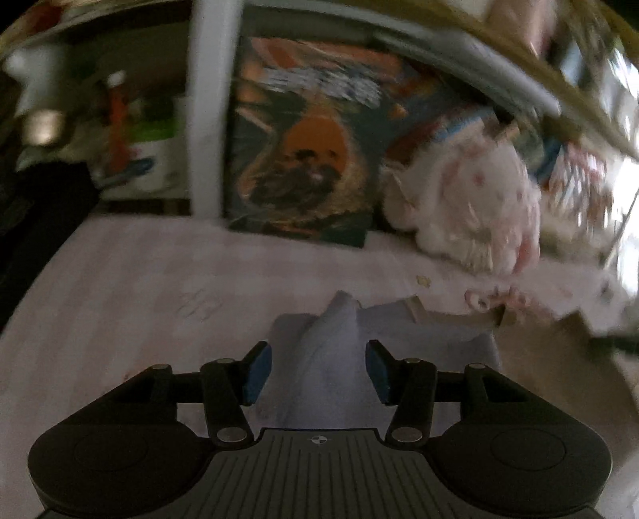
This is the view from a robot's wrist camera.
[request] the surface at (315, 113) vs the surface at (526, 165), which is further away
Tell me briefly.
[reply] It's the surface at (526, 165).
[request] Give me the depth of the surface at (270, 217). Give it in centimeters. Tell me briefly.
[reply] 33.6 cm, roughly.
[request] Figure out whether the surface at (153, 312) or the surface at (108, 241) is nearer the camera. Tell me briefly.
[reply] The nearer one is the surface at (153, 312).
